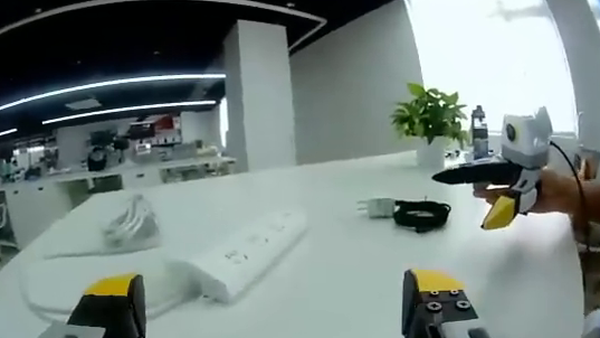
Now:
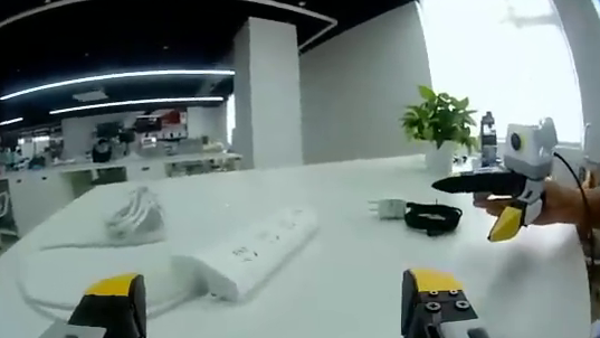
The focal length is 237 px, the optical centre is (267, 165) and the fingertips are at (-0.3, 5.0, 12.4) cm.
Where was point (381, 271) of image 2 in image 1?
[369, 269]
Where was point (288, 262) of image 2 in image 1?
[278, 264]
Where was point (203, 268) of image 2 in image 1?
[197, 272]
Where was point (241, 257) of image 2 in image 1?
[232, 261]
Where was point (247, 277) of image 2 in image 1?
[238, 279]
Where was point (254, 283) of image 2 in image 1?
[244, 285]
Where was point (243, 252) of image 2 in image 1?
[234, 255]
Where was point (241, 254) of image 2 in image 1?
[232, 257]
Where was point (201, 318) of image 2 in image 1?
[196, 319]
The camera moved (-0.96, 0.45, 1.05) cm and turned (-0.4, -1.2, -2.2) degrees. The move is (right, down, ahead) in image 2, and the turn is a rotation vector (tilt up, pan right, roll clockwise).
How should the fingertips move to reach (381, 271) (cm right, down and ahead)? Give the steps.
In image 1: (369, 269)
Lens distortion: too large to triangulate
Estimated depth ≈ 21.0 cm
Right of the camera ≈ 11.9 cm
Down from the camera ≈ 11.1 cm
Offset = (right, down, depth) − fingertips = (11.9, 11.1, 21.0) − (-0.3, 5.0, 12.4) = (12.2, 6.1, 8.6) cm
Between the fingers? no
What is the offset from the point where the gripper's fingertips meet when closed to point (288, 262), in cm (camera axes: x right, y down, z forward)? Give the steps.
In image 1: (278, 264)
Lens distortion: small
With the camera's turn undone = (278, 264) rotated by (0.4, 1.2, 2.2) degrees = (279, 263)
Disparity in x = 279 − 288 = -9 px, too small to triangulate
Estimated depth ≈ 25.1 cm
Right of the camera ≈ 2.4 cm
Down from the camera ≈ 10.9 cm
Offset = (right, down, depth) − fingertips = (2.4, 10.9, 25.1) − (-0.3, 5.0, 12.4) = (2.7, 5.9, 12.7) cm
Between the fingers? no
